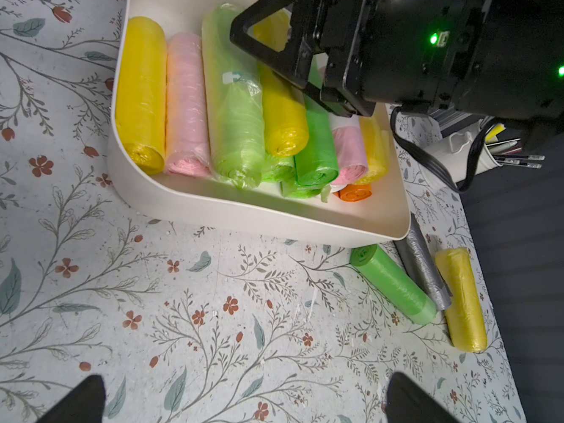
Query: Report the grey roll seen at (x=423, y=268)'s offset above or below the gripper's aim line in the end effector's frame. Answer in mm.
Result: down: 162 mm
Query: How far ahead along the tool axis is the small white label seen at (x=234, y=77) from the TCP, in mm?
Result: 207 mm
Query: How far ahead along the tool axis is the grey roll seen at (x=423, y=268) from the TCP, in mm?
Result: 299 mm
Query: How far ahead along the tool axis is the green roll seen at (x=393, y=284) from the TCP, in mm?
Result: 246 mm
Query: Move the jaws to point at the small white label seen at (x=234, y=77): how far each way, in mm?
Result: left: 7 mm, then up: 85 mm
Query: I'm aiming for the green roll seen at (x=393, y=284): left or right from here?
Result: right
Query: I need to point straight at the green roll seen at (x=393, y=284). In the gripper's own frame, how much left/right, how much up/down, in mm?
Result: right: 202 mm, then down: 149 mm
